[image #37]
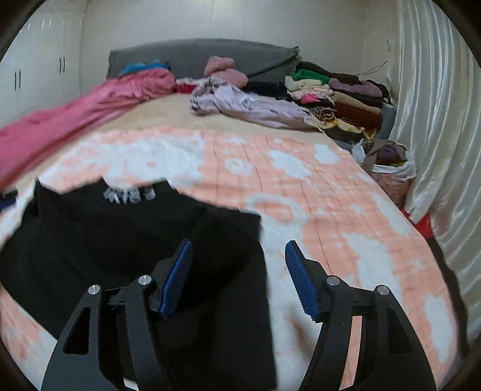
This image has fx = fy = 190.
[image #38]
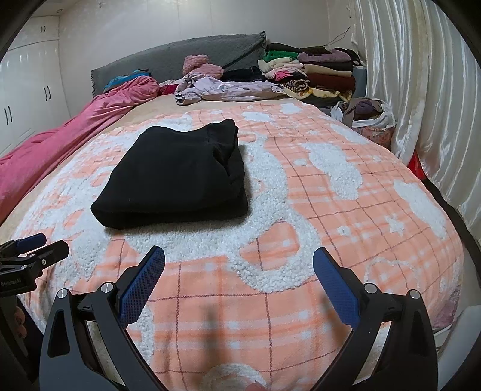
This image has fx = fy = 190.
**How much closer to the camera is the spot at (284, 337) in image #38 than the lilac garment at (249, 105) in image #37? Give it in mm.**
700

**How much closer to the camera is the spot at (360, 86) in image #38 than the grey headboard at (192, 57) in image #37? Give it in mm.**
203

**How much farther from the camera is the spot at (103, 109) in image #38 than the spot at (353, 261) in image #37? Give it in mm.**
573

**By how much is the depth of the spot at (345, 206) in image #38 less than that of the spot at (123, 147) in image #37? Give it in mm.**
206

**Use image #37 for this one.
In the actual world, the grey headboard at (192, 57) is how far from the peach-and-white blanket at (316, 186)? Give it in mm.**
1904

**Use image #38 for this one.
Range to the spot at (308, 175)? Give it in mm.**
265

